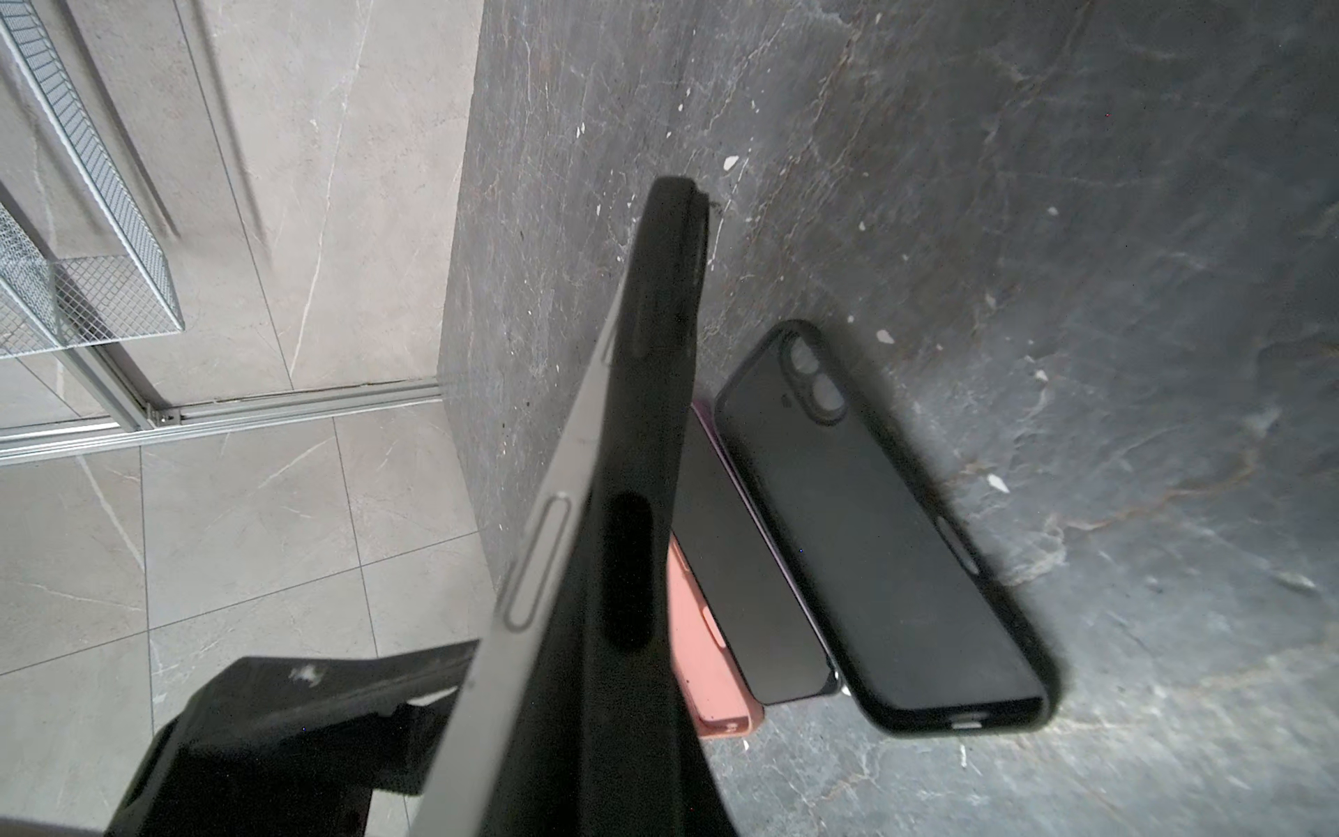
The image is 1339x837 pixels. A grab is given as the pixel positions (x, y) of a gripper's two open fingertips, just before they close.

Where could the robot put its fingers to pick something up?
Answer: [[917, 601], [1073, 562]]

